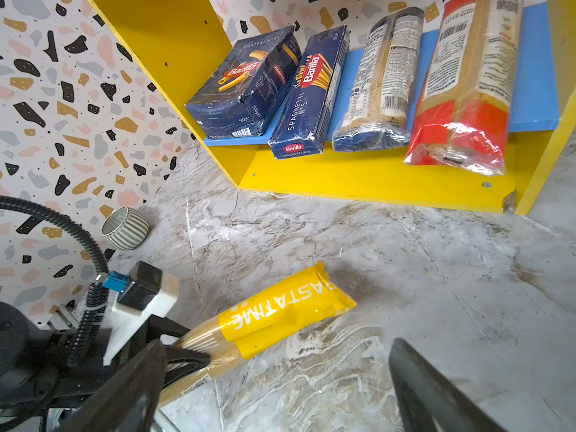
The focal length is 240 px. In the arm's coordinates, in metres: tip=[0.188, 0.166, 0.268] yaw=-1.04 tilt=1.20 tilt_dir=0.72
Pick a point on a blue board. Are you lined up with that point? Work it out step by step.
Blue board: pixel (536, 102)
Going straight down, the gripper lands at: (371, 400)
Error right in the picture ≈ 0.221 m
Error up in the picture ≈ 0.199 m
Picture right, in the arm's axes = (cos(yaw), sin(yaw)) = (cos(-1.04), sin(-1.04)) = (0.506, -0.862)
Picture up, in the arm's axes = (-sin(yaw), cos(yaw)) = (0.862, 0.506)
Move = error right × picture right + error up × picture up = 0.221 × (0.506, -0.862) + 0.199 × (0.862, 0.506) = (0.283, -0.090) m
Goal = tip + move = (0.188, 0.166) + (0.283, -0.090) = (0.471, 0.076) m
Distance to move = √(0.283² + (-0.090)²) = 0.297 m
Lined up (within 0.02 m)? 0.297 ≥ 0.02, so no
